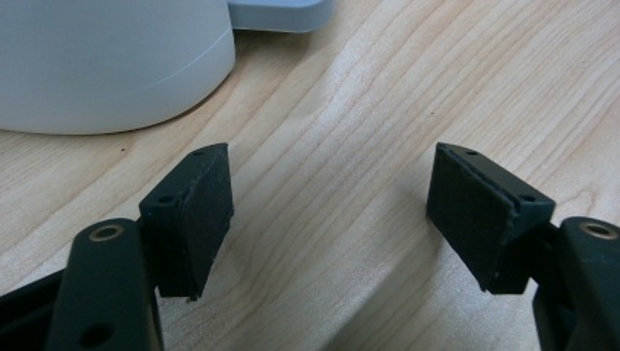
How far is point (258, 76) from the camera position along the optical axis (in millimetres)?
131

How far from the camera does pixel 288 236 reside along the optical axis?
0.102 meters

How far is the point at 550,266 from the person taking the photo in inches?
2.39

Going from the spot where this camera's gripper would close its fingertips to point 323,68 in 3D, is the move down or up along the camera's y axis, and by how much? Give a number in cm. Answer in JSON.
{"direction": "up", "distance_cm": 4.0}

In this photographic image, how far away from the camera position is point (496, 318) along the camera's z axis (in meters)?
0.092

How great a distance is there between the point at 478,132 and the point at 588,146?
0.041 metres

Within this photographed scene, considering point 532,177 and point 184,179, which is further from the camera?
point 532,177

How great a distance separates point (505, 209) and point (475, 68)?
0.093 metres

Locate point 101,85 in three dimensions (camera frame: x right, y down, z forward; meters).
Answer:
(-0.063, -0.027, 0.095)

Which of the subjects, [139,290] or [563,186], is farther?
[563,186]

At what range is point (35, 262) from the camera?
98mm

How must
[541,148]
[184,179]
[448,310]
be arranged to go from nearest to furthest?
[184,179] → [448,310] → [541,148]

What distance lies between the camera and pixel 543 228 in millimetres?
63

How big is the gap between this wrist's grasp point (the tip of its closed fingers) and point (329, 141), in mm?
13

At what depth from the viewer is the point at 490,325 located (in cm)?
9.1

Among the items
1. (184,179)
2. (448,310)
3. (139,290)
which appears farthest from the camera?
(448,310)

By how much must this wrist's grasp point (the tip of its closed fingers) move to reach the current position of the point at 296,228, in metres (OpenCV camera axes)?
(-0.009, 0.022, -0.005)

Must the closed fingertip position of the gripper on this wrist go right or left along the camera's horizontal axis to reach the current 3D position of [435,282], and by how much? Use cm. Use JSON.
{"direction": "right", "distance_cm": 3.3}

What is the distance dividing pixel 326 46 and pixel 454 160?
83mm

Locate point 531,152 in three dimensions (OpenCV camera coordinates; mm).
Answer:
(82, -8, 116)

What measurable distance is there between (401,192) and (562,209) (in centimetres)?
5.5

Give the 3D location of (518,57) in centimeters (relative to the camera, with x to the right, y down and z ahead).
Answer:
(9.1, -5.1, 13.7)

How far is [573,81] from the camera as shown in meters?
0.131

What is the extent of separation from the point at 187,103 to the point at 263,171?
38 millimetres

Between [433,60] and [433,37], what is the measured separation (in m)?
0.015

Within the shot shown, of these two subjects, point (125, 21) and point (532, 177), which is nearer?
point (125, 21)

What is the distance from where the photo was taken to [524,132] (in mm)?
120
